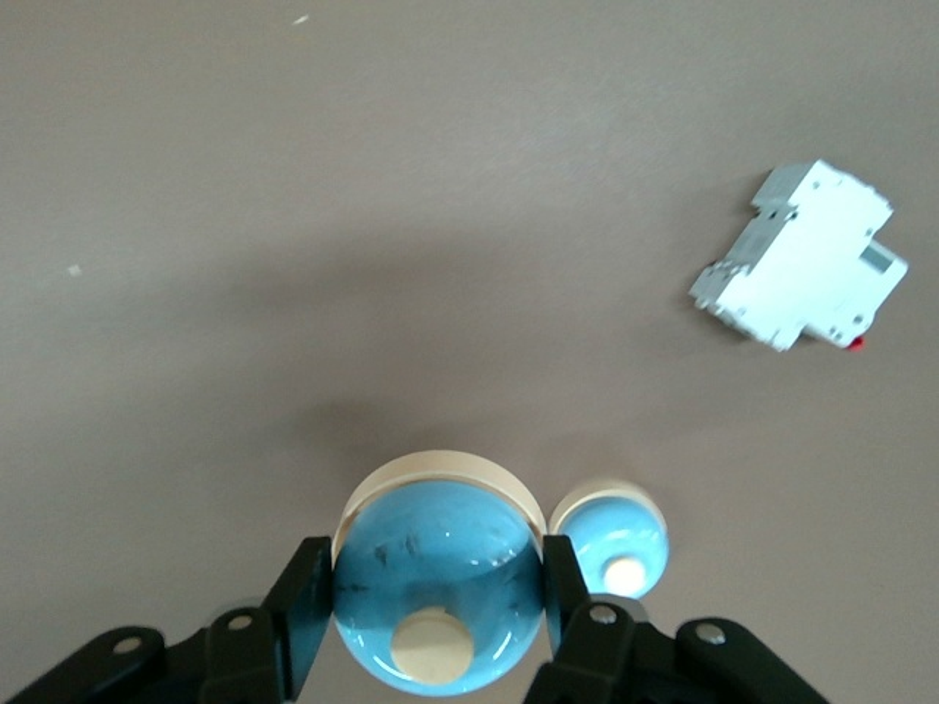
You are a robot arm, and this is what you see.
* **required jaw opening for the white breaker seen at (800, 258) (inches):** 2.7
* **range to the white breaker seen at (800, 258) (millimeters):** 250
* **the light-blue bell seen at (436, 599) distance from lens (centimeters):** 13.0
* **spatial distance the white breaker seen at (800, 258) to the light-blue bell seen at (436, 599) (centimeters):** 21.8
